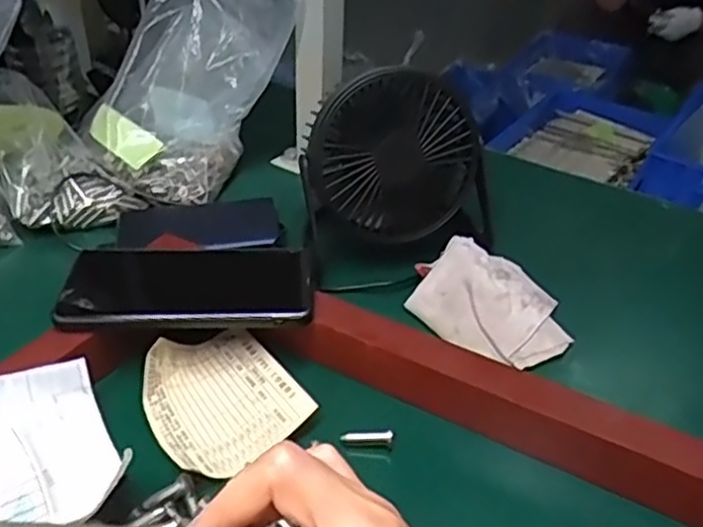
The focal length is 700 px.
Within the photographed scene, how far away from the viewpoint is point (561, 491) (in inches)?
15.47

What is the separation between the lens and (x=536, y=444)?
0.392m

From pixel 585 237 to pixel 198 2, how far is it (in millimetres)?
387

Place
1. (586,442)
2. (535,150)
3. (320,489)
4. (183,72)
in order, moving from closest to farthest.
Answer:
(320,489), (586,442), (183,72), (535,150)

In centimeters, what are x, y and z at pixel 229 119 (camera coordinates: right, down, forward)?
(-10.7, -12.6, 61.8)

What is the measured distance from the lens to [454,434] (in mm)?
421

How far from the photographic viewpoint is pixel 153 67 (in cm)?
61.6

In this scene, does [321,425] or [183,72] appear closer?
[321,425]

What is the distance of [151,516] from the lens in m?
0.358

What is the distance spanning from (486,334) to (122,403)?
239 mm

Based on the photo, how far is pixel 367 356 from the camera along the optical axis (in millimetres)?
433

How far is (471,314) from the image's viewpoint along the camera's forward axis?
1.603ft

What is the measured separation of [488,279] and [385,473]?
16.0 centimetres

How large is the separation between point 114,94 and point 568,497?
476 millimetres

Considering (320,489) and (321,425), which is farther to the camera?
(321,425)

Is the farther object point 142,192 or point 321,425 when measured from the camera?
point 142,192

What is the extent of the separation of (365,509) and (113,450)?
224mm

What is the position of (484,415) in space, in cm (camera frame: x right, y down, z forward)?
(7.6, 8.8, 40.4)

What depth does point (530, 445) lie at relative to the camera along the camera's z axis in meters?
0.395

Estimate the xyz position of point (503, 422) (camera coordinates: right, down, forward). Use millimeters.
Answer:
(86, 90, 398)

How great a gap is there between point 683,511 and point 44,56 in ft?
1.988

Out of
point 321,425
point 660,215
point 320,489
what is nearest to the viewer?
point 320,489

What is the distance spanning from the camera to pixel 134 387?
1.387ft
